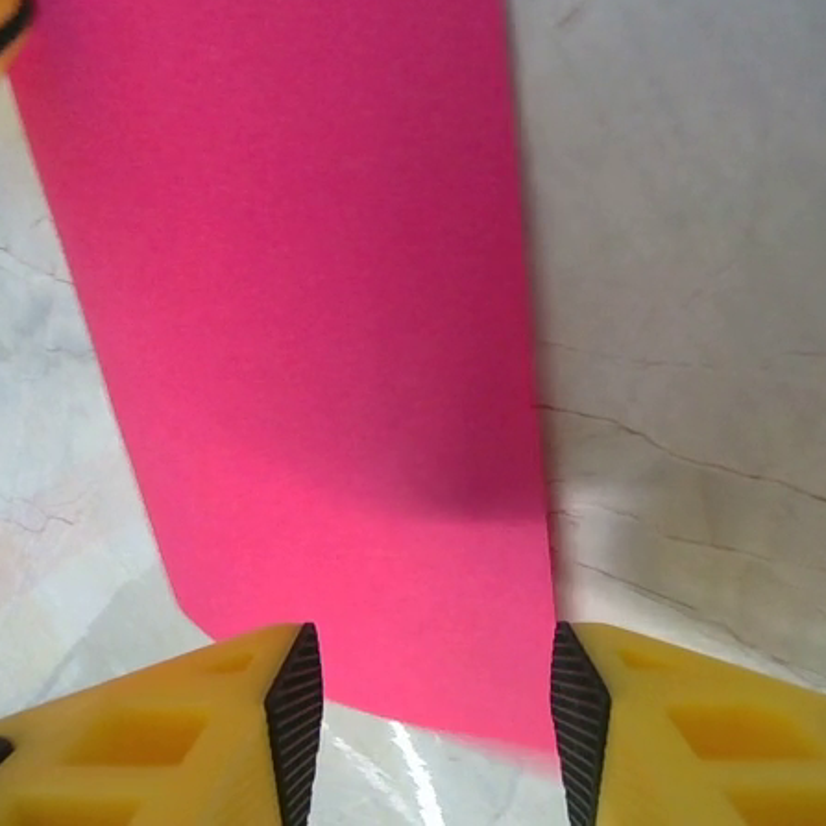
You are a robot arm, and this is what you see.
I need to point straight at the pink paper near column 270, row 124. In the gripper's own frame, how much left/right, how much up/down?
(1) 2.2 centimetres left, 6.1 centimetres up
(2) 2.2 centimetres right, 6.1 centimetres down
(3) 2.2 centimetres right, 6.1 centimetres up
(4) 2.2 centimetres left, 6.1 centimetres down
1
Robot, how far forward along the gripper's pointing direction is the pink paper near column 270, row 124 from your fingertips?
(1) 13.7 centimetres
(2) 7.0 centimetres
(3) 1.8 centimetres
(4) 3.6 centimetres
4
